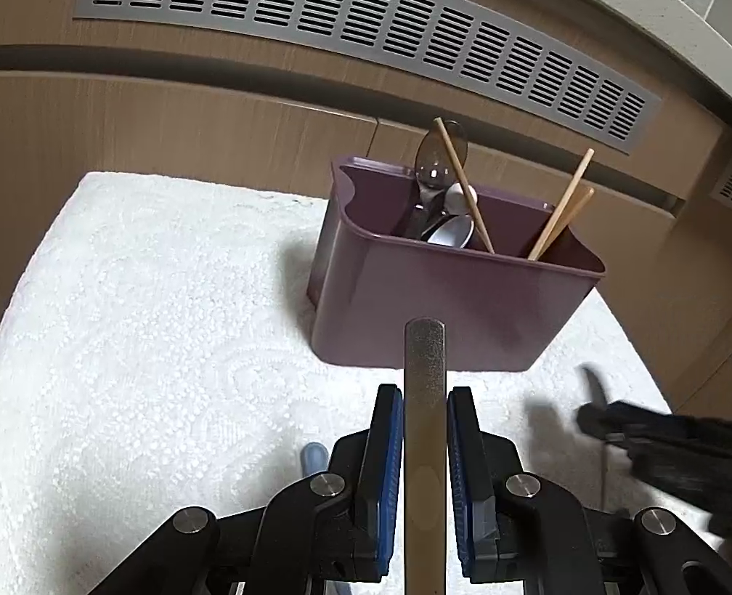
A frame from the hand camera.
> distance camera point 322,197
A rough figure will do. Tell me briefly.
Approximately 0.43 m.
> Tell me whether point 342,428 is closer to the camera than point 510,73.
Yes
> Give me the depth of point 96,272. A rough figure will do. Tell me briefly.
It's about 0.28 m away.
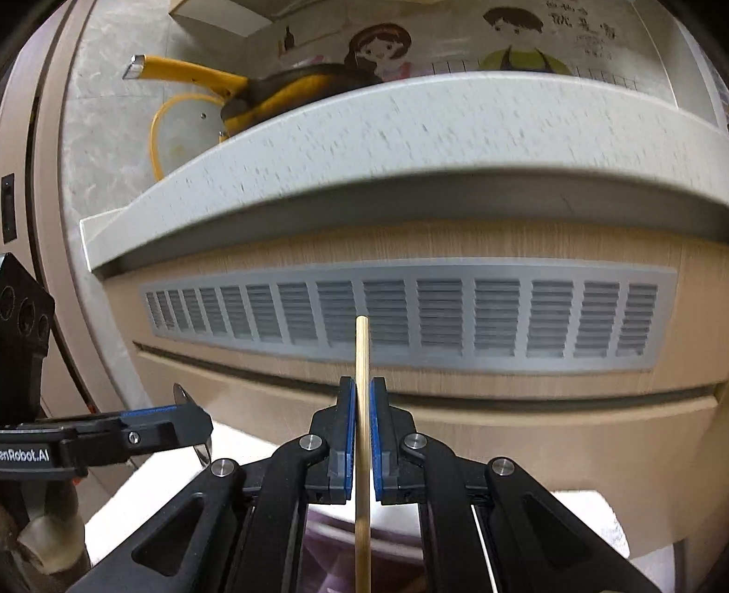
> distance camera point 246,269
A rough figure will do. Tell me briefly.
Approximately 0.23 m.
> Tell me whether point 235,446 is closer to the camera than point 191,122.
Yes
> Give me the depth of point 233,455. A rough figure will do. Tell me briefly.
It's about 0.30 m away.
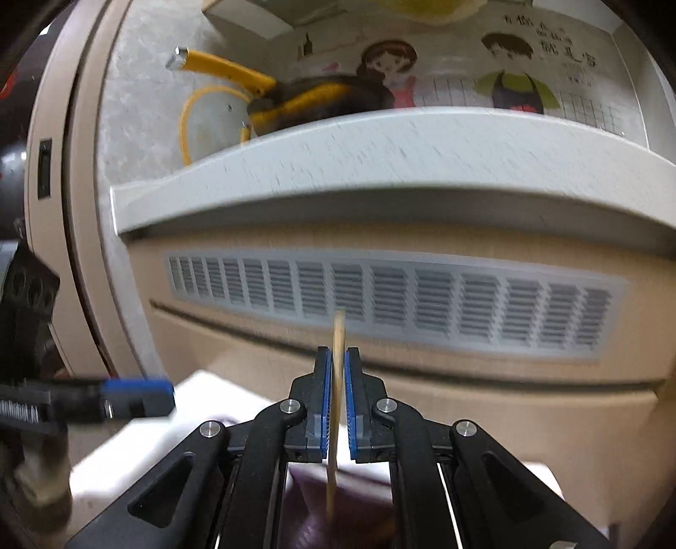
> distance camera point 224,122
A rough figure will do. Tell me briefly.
Approximately 0.55 m.
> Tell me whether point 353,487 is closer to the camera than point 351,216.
Yes
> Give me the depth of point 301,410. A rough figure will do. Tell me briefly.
It's about 0.08 m away.
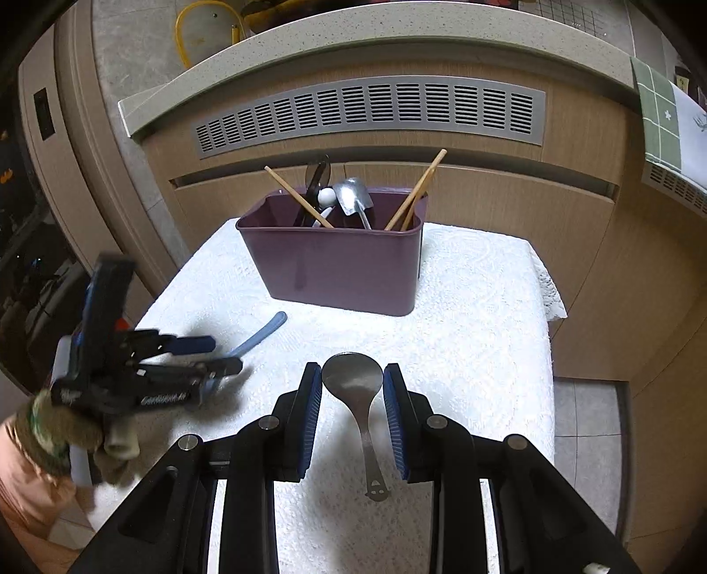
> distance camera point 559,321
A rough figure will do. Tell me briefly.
Approximately 0.45 m.
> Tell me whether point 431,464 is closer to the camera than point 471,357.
Yes
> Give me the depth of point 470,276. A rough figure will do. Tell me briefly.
It's about 0.31 m away.
